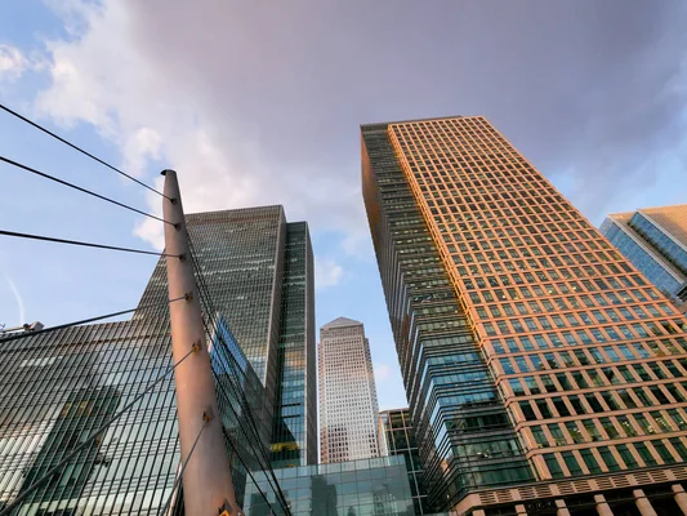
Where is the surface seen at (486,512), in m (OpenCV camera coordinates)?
(17.33, 30.84, 46.75)

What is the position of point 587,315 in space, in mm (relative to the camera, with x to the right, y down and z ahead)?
(39438, 9346, 62462)

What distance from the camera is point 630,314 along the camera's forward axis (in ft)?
203

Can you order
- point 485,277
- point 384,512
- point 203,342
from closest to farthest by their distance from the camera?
point 203,342
point 384,512
point 485,277

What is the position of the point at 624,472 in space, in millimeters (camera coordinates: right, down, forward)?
(33943, 25958, 46568)

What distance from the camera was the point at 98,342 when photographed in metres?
60.6

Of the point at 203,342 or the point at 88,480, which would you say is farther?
the point at 88,480

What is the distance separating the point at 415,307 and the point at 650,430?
1462 inches

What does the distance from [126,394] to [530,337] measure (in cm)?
5963

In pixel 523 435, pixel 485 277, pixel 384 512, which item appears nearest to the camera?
pixel 384 512

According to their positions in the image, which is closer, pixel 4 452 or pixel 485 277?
pixel 4 452

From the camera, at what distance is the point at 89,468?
149ft

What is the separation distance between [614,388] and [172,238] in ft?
207

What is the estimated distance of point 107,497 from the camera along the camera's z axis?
141 feet

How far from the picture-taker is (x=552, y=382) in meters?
55.3

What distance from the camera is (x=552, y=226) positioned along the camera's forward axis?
77902mm

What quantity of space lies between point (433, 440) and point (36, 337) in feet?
231

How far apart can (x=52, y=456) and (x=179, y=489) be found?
1979 cm

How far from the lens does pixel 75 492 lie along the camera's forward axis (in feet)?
143

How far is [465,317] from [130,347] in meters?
54.9

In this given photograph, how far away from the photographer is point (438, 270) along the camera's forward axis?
7883cm

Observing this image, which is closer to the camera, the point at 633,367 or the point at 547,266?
the point at 633,367

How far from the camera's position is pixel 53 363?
59.3m
